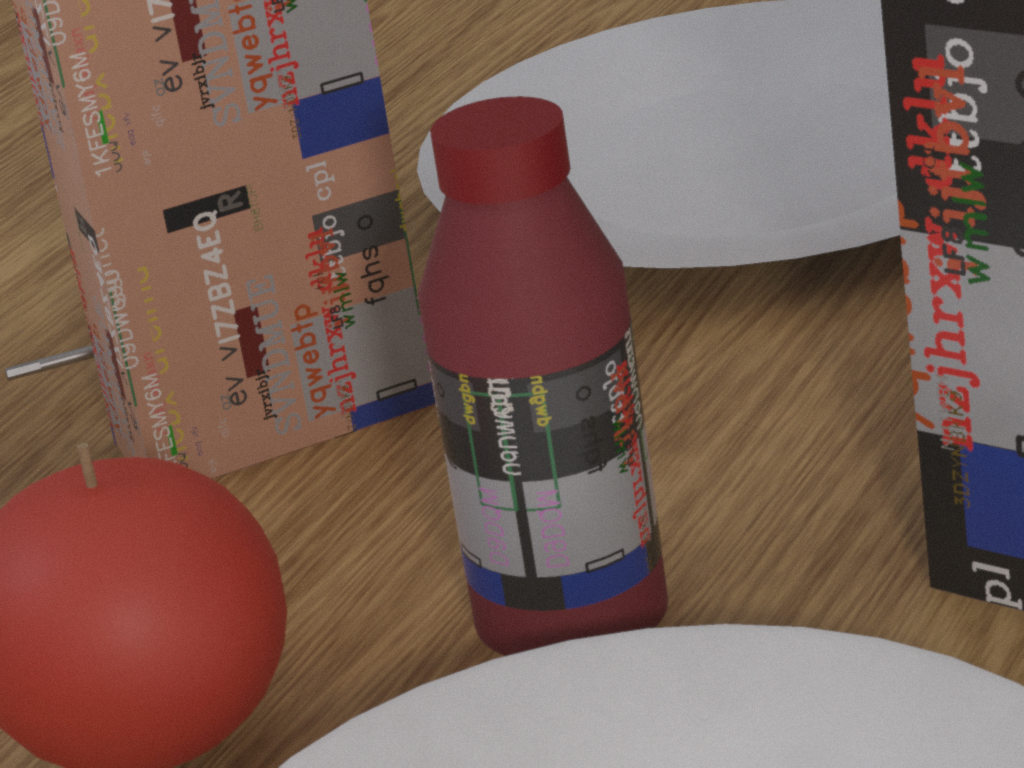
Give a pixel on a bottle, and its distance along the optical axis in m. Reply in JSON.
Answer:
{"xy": [536, 388], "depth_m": 0.644}

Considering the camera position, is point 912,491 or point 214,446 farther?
point 214,446

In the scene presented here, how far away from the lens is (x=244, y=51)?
739mm

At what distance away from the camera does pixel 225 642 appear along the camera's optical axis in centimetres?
63.1

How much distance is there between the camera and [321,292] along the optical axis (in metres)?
0.775

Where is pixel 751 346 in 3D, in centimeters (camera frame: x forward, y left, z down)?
(80.8, -6.7, -1.1)

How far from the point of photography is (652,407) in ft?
2.574

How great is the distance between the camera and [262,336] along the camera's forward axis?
772mm

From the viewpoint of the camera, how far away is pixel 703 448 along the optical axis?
29.94 inches

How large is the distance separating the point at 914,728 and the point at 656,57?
1.383 feet

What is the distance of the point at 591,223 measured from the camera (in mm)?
648

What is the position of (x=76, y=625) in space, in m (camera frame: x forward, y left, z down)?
(0.621, 0.094, 0.052)

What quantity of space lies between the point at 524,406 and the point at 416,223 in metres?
0.278

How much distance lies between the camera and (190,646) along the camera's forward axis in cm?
62.6

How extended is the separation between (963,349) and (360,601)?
0.168m

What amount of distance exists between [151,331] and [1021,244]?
0.810 feet

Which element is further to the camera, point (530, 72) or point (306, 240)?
point (530, 72)

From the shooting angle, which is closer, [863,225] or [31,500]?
[31,500]
